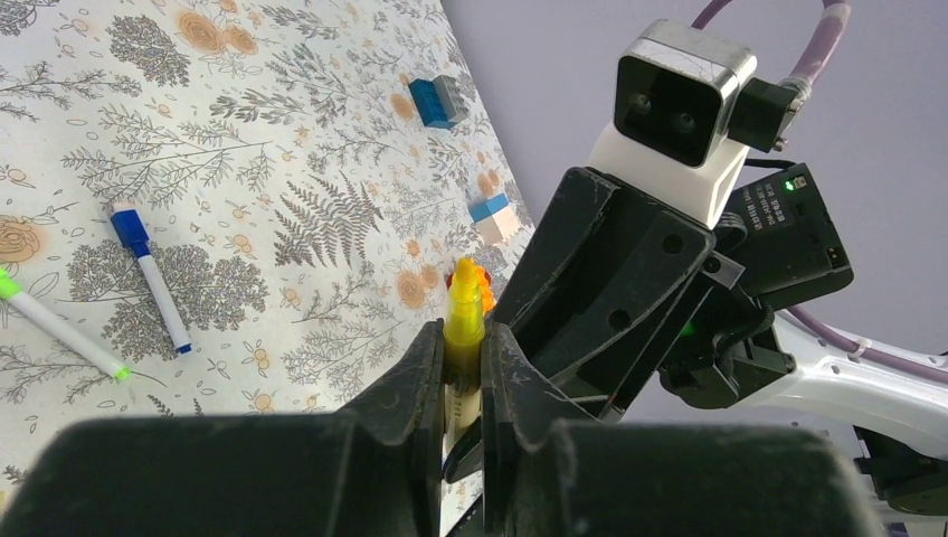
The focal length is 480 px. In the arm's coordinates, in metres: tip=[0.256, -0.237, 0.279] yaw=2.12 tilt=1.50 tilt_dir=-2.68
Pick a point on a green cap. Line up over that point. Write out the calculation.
Green cap: pixel (8, 285)
Spot straight below the gripper: (132, 457)
Gap right in the image ≈ -0.093 m
Gap up in the image ≈ 0.072 m
Image right, in the arm's axes = (cos(yaw), sin(yaw)) = (cos(2.12), sin(2.12)) = (-0.522, 0.853)
Image up, in the arm's axes = (-sin(yaw), cos(yaw)) = (-0.853, -0.522)
Move = gap right · image right + gap up · image up = -0.093 · (-0.522, 0.853) + 0.072 · (-0.853, -0.522) = (-0.013, -0.117) m
Goal = tip + move = (0.256, -0.237) + (-0.013, -0.117) = (0.243, -0.354) m
Distance to move = √((-0.013)² + (-0.117)²) = 0.118 m
Already lined up (within 0.02 m)? 0.118 ≥ 0.02, so no
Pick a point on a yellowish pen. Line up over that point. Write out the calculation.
Yellowish pen: pixel (465, 310)
Spot straight below the gripper: (132, 457)
Gap right in the image ≈ -0.025 m (measured in the arm's xy plane; from this camera angle, the point appears right of the landing spot)
Gap up in the image ≈ -0.010 m (measured in the arm's xy plane; from this camera angle, the point appears above the landing spot)
Image right, in the arm's axes = (cos(yaw), sin(yaw)) = (cos(2.12), sin(2.12)) = (-0.522, 0.853)
Image up, in the arm's axes = (-sin(yaw), cos(yaw)) = (-0.853, -0.522)
Move = gap right · image right + gap up · image up = -0.025 · (-0.522, 0.853) + (-0.010) · (-0.853, -0.522) = (0.022, -0.016) m
Goal = tip + move = (0.256, -0.237) + (0.022, -0.016) = (0.278, -0.253) m
Distance to move = √(0.022² + (-0.016)²) = 0.027 m
Already lined up (within 0.02 m)? 0.027 ≥ 0.02, so no
